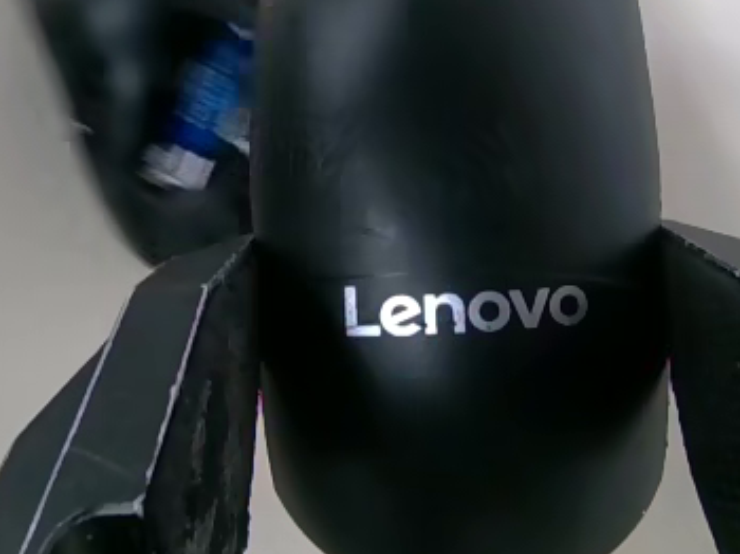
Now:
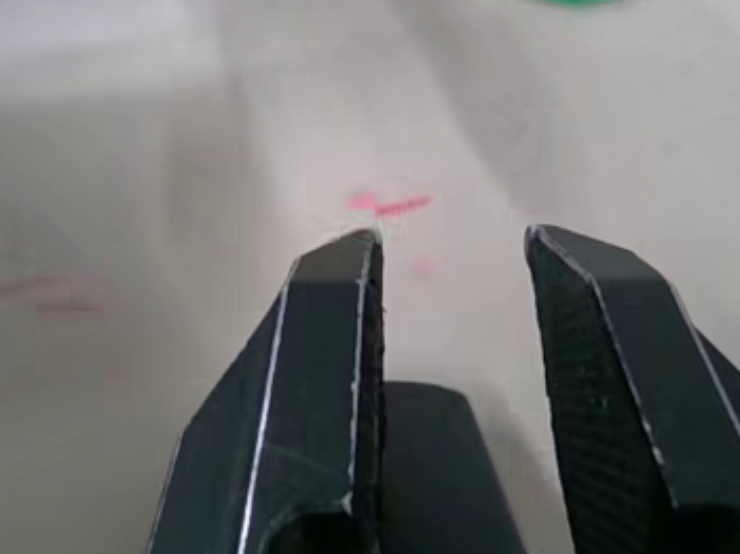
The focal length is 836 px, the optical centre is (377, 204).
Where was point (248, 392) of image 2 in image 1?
on the gripper
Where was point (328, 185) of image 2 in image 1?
out of view
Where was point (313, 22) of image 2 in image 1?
out of view
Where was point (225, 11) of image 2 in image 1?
out of view
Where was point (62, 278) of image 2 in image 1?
out of view
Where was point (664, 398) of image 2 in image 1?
on the gripper
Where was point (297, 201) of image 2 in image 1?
out of view
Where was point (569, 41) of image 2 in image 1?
out of view
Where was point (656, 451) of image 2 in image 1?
on the gripper
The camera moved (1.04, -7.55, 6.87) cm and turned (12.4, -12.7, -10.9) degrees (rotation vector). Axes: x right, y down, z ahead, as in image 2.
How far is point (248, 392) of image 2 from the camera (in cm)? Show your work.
Match in image 1: it moves with the camera, so can't triangulate
Estimated depth ≈ 6.7 cm
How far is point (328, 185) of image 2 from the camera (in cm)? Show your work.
Match in image 1: out of view, so can't triangulate
Estimated depth ≈ 22.5 cm
